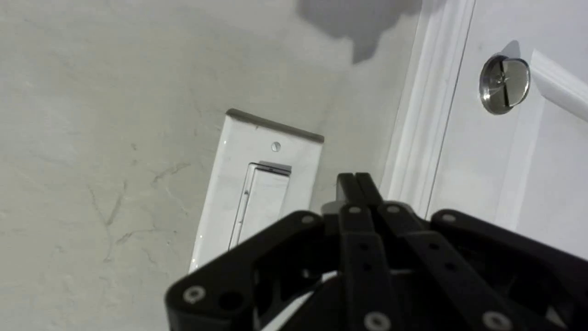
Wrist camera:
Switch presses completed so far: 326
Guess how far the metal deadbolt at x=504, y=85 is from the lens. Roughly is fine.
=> 0.36 m
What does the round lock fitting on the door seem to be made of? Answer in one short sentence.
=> It seems to be made of shiny metal.
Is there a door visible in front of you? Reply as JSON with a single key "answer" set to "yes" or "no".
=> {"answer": "yes"}
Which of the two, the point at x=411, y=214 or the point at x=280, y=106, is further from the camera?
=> The point at x=280, y=106
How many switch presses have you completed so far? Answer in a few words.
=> 326 switch presses
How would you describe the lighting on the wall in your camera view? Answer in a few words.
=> Fairly dim, with a shadow at the top
